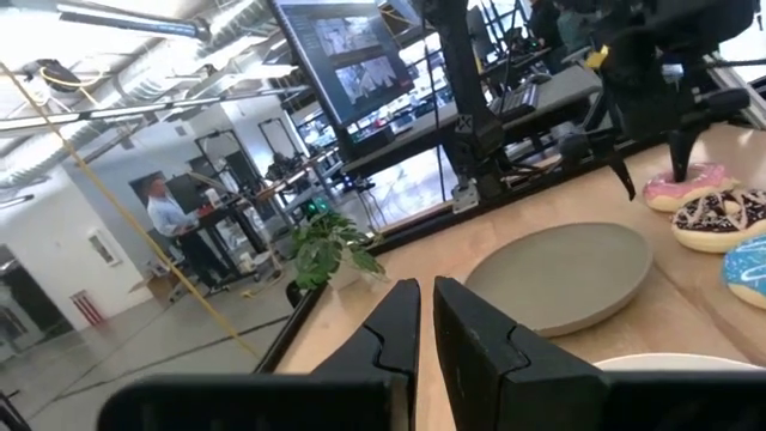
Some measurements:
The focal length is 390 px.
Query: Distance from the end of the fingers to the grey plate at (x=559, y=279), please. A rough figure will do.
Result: Approximately 14 in.
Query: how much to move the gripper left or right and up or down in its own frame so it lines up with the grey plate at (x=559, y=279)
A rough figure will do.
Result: 7 in right; 6 in down.
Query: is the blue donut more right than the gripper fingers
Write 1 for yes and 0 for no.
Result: 1
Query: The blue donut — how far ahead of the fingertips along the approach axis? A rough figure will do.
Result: Approximately 7 in.
